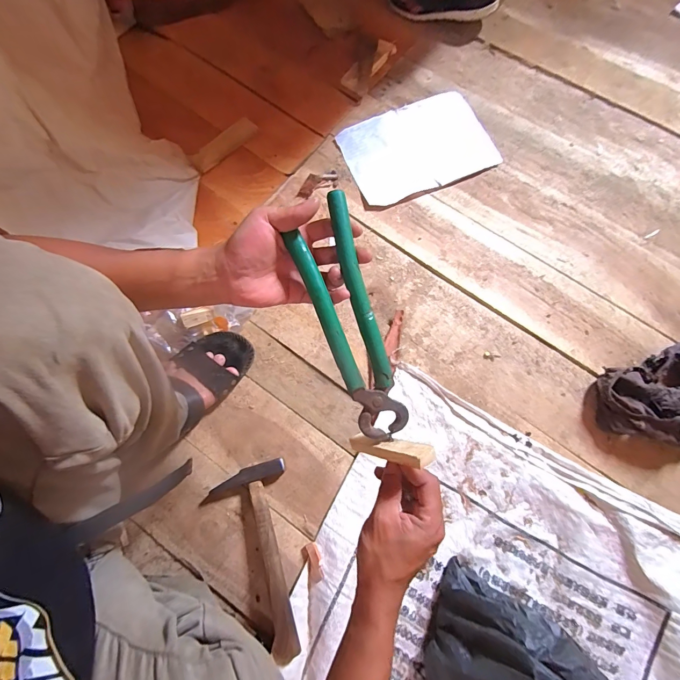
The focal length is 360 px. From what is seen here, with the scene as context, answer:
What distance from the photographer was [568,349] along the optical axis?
2.027 feet

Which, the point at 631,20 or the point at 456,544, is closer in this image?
the point at 456,544

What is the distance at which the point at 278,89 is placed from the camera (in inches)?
30.56

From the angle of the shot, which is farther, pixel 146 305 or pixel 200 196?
pixel 200 196

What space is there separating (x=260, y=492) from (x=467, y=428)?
34.0 cm

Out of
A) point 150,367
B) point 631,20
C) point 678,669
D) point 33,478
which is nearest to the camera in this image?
point 33,478

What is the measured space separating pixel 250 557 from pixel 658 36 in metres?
1.32

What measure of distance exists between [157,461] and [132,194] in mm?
453

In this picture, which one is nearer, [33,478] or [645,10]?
[33,478]

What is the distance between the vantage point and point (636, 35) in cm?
78.6

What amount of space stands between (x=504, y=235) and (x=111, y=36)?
0.85m

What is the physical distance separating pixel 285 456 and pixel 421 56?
885mm

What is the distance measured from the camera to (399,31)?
2.600ft

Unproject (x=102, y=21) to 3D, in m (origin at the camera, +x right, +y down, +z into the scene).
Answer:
(-0.446, -0.599, 0.671)

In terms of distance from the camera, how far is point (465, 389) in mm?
601

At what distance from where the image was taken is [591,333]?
2.047 feet

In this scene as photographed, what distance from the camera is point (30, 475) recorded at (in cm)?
23.6

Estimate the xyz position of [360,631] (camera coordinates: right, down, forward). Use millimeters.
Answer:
(17, 244, 298)

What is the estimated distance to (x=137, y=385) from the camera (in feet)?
0.97

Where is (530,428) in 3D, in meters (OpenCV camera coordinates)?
(0.315, 0.147, 0.588)

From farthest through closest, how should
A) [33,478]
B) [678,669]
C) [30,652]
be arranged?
1. [678,669]
2. [33,478]
3. [30,652]

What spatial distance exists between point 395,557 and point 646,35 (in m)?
1.17

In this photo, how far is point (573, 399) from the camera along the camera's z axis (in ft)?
1.96
